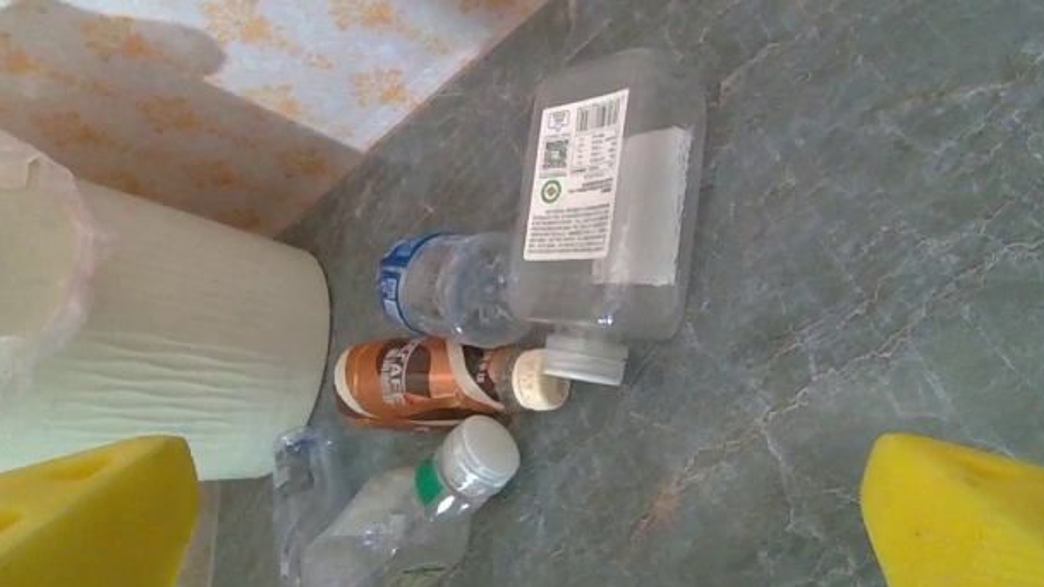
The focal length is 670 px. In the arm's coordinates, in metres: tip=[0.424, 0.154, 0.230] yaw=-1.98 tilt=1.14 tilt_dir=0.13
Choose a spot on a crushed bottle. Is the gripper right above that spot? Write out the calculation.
Crushed bottle: pixel (392, 519)
Spot straight below the gripper: (997, 500)
Offset right in the picture ≈ -0.278 m
Offset up in the picture ≈ -0.003 m
Picture right, in the arm's axes = (cos(yaw), sin(yaw)) = (cos(-1.98), sin(-1.98)) = (-0.398, -0.917)
Picture up, in the arm's axes = (-sin(yaw), cos(yaw)) = (0.917, -0.398)
Move = offset right × picture right + offset up × picture up = -0.278 × (-0.398, -0.917) + (-0.003) × (0.917, -0.398) = (0.108, 0.256) m
Goal = tip + move = (0.424, 0.154) + (0.108, 0.256) = (0.532, 0.410) m
Length of the move = √(0.108² + 0.256²) = 0.278 m
Lined up (within 0.02 m)? 0.278 ≥ 0.02, so no
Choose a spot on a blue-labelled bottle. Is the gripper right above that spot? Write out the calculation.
Blue-labelled bottle: pixel (443, 285)
Spot straight below the gripper: (997, 500)
Offset right in the picture ≈ -0.210 m
Offset up in the picture ≈ 0.112 m
Picture right, in the arm's axes = (cos(yaw), sin(yaw)) = (cos(-1.98), sin(-1.98)) = (-0.398, -0.917)
Picture up, in the arm's axes = (-sin(yaw), cos(yaw)) = (0.917, -0.398)
Move = offset right × picture right + offset up × picture up = -0.210 × (-0.398, -0.917) + 0.112 × (0.917, -0.398) = (0.186, 0.148) m
Goal = tip + move = (0.424, 0.154) + (0.186, 0.148) = (0.610, 0.302) m
Length of the move = √(0.186² + 0.148²) = 0.238 m
Lined up (within 0.02 m)? 0.238 ≥ 0.02, so no
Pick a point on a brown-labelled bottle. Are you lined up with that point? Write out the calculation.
Brown-labelled bottle: pixel (431, 381)
Spot straight below the gripper: (997, 500)
Offset right in the picture ≈ -0.253 m
Offset up in the picture ≈ 0.070 m
Picture right, in the arm's axes = (cos(yaw), sin(yaw)) = (cos(-1.98), sin(-1.98)) = (-0.398, -0.917)
Picture up, in the arm's axes = (-sin(yaw), cos(yaw)) = (0.917, -0.398)
Move = offset right × picture right + offset up × picture up = -0.253 × (-0.398, -0.917) + 0.070 × (0.917, -0.398) = (0.165, 0.204) m
Goal = tip + move = (0.424, 0.154) + (0.165, 0.204) = (0.589, 0.358) m
Length of the move = √(0.165² + 0.204²) = 0.262 m
Lined up (within 0.02 m)? 0.262 ≥ 0.02, so no
